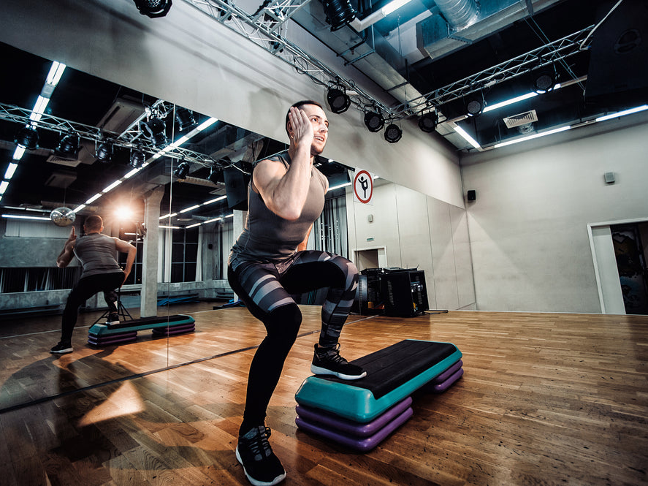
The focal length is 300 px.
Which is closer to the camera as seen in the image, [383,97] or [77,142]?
[77,142]

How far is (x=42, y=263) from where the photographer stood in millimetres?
2327

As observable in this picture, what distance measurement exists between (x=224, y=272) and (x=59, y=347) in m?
1.46

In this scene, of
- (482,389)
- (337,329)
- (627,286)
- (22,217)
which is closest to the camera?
(337,329)

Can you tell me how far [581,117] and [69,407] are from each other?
26.2ft

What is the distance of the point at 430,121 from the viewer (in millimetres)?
4979

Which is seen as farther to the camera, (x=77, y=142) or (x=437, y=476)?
(x=77, y=142)

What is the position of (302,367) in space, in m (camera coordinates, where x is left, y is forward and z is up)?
(0.16, 2.42, -1.00)

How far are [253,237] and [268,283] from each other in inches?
9.1

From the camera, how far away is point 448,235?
6710mm

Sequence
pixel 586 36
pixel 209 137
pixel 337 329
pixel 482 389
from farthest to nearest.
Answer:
pixel 586 36, pixel 209 137, pixel 482 389, pixel 337 329

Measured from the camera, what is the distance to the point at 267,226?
126 centimetres

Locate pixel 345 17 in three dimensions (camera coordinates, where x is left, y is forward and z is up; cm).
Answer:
(-22, 297, 221)

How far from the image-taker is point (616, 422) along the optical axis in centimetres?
134

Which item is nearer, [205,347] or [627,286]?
[205,347]

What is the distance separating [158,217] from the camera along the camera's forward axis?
2.86 m

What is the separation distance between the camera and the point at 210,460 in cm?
119

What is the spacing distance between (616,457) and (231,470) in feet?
4.64

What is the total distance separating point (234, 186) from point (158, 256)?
3.13 ft

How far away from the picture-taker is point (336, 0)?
2.94 meters

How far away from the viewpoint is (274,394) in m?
1.88

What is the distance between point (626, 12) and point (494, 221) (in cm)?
454

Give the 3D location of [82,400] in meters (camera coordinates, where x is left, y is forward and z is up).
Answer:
(1.52, 1.96, -0.99)
